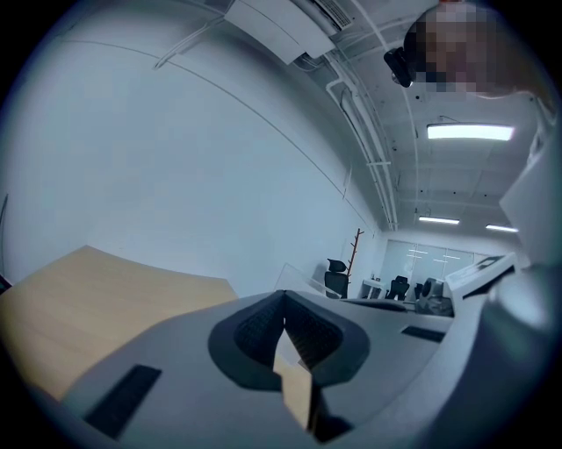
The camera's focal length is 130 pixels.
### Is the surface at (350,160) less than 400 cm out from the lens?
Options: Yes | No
Yes

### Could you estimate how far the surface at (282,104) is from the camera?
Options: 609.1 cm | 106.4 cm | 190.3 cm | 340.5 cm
106.4 cm

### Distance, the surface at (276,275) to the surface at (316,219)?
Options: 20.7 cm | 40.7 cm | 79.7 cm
79.7 cm

